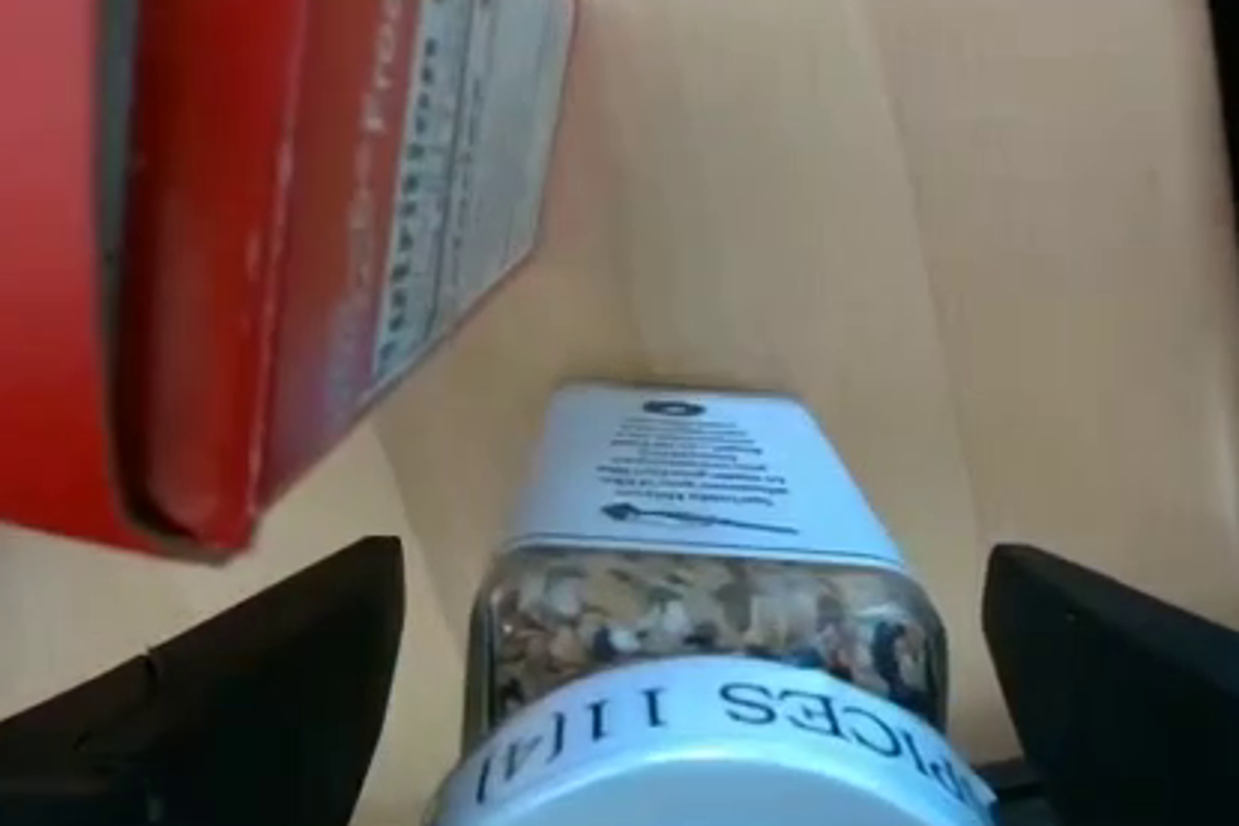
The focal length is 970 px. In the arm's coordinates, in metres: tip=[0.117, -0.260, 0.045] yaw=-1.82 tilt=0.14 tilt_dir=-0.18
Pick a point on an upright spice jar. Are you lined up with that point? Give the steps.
Upright spice jar: pixel (686, 629)
Going straight down, the gripper lands at: (691, 582)
Offset right in the image: about -0.003 m
Offset up in the image: about 0.008 m (measured parallel to the ground, though from here the point appears below the landing spot)
Image right, in the arm's axes = (cos(yaw), sin(yaw)) = (cos(-1.82), sin(-1.82)) = (-0.247, -0.969)
Image up, in the arm's axes = (-sin(yaw), cos(yaw)) = (0.969, -0.247)
Move = offset right * image right + offset up * image up = -0.003 * (-0.247, -0.969) + 0.008 * (0.969, -0.247) = (0.008, 0.001) m
New position = tip + move = (0.117, -0.260) + (0.008, 0.001) = (0.125, -0.259) m
Length of the move = sqrt(0.008^2 + 0.001^2) = 0.008 m
Lined up (within 0.02 m)? 0.008 < 0.02, so yes
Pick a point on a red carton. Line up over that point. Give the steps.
Red carton: pixel (85, 166)
Going straight down, the gripper lands at: (691, 582)
Offset right in the image: about -0.027 m
Offset up in the image: about 0.043 m
Image right, in the arm's axes = (cos(yaw), sin(yaw)) = (cos(-1.82), sin(-1.82)) = (-0.247, -0.969)
Image up, in the arm's axes = (-sin(yaw), cos(yaw)) = (0.969, -0.247)
Move = offset right * image right + offset up * image up = -0.027 * (-0.247, -0.969) + 0.043 * (0.969, -0.247) = (0.048, 0.016) m
New position = tip + move = (0.117, -0.260) + (0.048, 0.016) = (0.165, -0.244) m
Length of the move = sqrt(0.048^2 + 0.016^2) = 0.051 m
Lined up before the move (within 0.02 m)? 0.051 >= 0.02, so no
